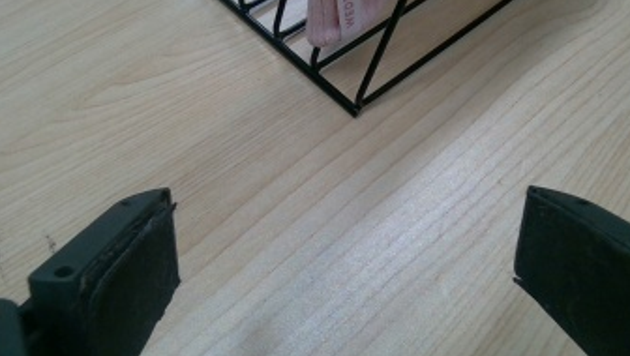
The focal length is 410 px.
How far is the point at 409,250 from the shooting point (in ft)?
0.524

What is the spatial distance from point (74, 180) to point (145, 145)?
35 millimetres

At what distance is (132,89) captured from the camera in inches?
8.17

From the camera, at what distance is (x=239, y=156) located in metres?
0.184

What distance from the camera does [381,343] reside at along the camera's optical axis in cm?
14.3

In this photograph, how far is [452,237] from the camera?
0.161 m

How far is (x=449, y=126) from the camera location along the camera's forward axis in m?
0.187

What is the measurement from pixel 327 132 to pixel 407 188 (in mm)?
45

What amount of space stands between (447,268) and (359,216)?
39 millimetres

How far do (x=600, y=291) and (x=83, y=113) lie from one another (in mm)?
217

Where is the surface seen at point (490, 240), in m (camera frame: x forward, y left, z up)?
(0.160, -0.068, -0.025)

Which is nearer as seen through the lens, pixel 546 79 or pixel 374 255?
pixel 374 255

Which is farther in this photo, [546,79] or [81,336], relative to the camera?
[546,79]

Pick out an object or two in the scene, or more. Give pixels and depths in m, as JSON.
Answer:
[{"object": "small fabric tag", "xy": [349, 4], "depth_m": 0.169}]

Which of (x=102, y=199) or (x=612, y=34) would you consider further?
(x=612, y=34)

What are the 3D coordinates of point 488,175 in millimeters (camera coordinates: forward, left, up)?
(174, -73, 1)

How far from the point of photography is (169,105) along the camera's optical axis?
0.659 feet

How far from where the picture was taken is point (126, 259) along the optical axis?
7.3 cm
